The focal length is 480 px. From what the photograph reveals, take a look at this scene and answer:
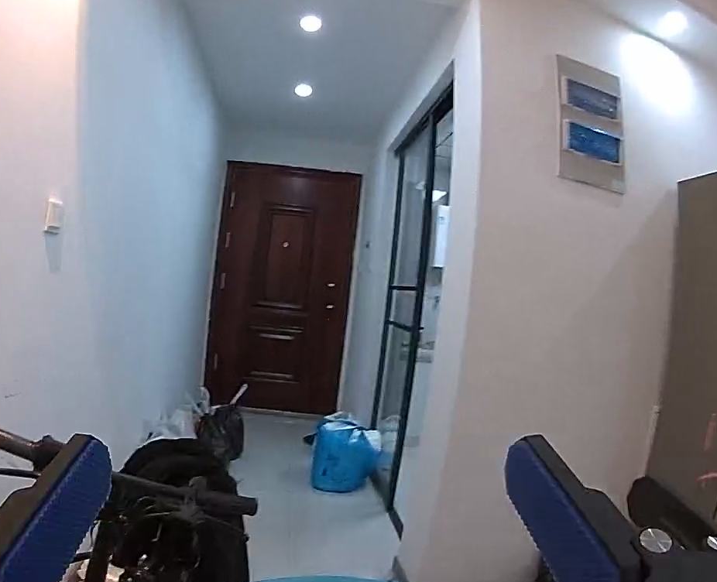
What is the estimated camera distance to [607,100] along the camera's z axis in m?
1.579

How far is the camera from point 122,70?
1.376m

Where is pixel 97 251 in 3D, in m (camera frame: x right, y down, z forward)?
(-0.878, -0.136, 1.435)

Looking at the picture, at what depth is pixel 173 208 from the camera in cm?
241.5

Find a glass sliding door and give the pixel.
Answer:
(416, 272)

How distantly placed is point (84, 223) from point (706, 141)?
2539mm

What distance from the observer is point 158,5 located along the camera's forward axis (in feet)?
5.130

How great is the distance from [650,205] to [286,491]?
2.306 meters

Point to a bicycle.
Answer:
[156, 520]

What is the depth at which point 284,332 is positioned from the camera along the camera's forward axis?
403.0 cm

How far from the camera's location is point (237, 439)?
9.320ft

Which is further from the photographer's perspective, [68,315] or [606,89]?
[606,89]

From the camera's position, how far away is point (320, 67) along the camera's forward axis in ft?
8.554

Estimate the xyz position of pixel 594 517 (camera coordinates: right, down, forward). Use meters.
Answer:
(0.046, 0.042, 0.075)

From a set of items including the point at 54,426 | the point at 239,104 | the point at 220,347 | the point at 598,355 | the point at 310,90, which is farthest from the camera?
the point at 220,347

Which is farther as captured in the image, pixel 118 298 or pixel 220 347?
pixel 220 347

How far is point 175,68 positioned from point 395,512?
2.524m

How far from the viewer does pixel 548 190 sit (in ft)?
5.072

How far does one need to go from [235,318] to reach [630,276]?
124.37 inches
